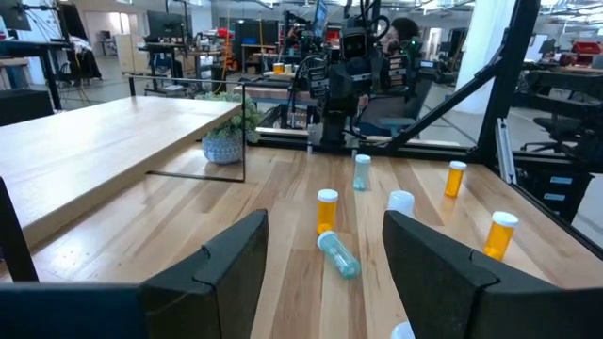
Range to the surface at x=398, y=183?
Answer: 59.6 centimetres.
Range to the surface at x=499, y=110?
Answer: 66.6 centimetres.
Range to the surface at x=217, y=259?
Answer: 6.8 centimetres.
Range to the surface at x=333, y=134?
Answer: 74.3 centimetres.
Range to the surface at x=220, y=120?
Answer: 42.0 centimetres.
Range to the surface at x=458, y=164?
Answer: 53.9 centimetres.
